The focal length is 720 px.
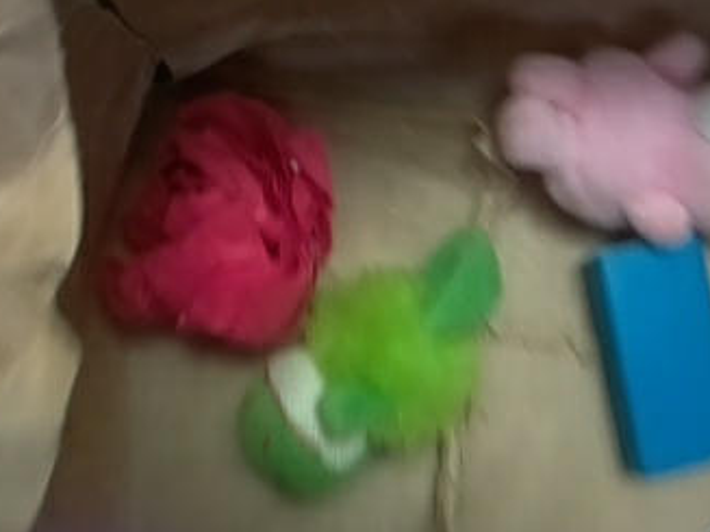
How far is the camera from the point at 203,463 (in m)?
0.195

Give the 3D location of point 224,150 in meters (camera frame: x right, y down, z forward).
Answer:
(-0.031, -0.027, 0.176)

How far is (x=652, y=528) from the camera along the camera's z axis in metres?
0.187

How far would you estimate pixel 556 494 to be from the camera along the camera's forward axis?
0.190 meters

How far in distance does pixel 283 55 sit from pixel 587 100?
7.6 cm

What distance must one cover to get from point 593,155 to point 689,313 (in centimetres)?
5.0

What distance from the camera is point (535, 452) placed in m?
0.192

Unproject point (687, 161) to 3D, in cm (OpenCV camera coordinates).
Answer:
(7.7, -2.5, 16.4)

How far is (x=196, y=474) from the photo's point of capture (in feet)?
0.639

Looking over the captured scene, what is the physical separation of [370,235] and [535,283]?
4.7cm

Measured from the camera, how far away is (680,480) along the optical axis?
7.41 inches

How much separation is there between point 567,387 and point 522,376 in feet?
0.043

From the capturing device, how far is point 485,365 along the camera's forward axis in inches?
7.66

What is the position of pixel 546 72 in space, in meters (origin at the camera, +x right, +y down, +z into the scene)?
(0.044, -0.045, 0.167)

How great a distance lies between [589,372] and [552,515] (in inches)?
1.61

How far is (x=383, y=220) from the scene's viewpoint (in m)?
0.197

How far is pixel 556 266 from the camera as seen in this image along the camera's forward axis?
0.642 feet
